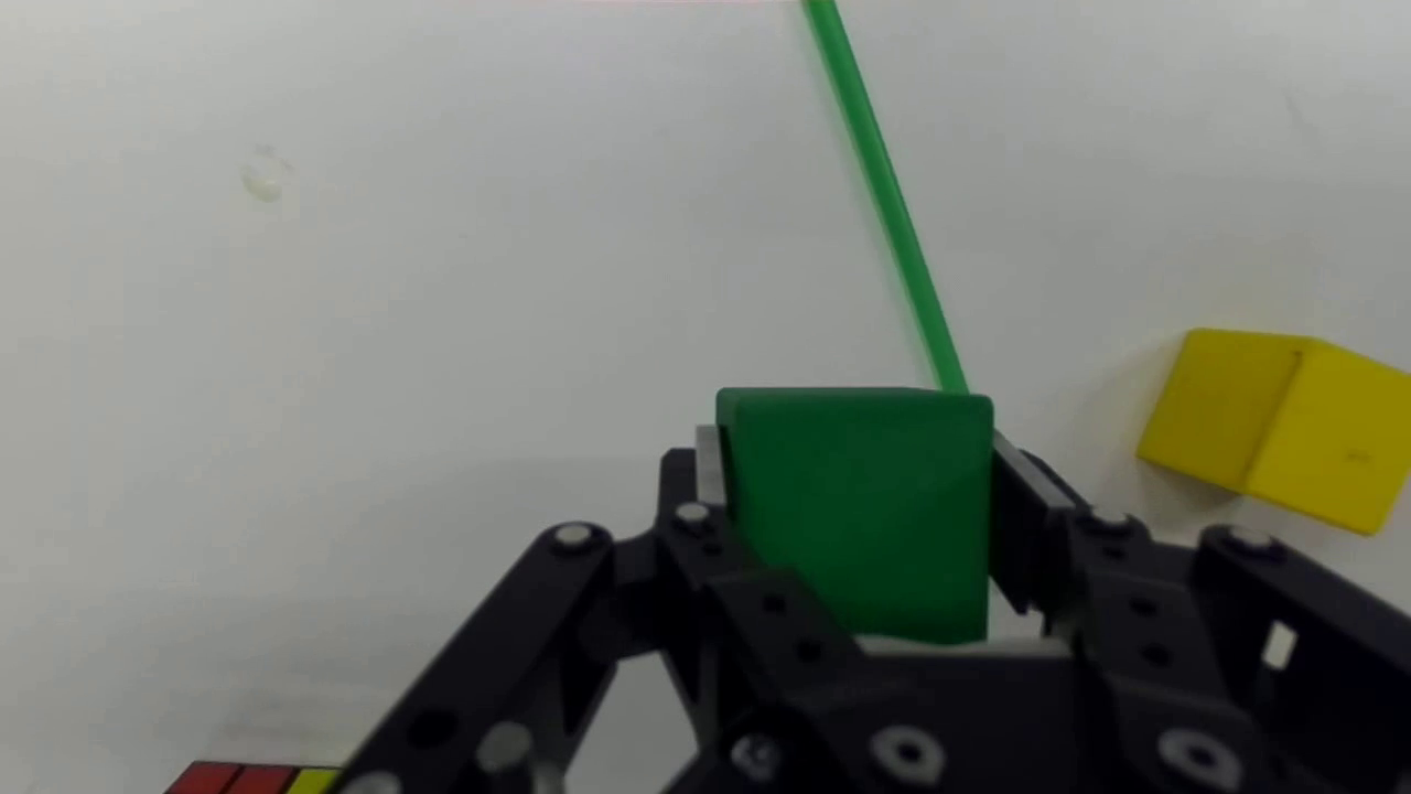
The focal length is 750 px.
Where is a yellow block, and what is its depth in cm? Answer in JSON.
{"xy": [1281, 417], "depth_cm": 22.2}
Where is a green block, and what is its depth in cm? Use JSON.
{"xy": [854, 461], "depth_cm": 14.8}
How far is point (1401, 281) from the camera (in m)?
0.27
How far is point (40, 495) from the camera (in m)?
0.24
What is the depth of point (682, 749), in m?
0.27
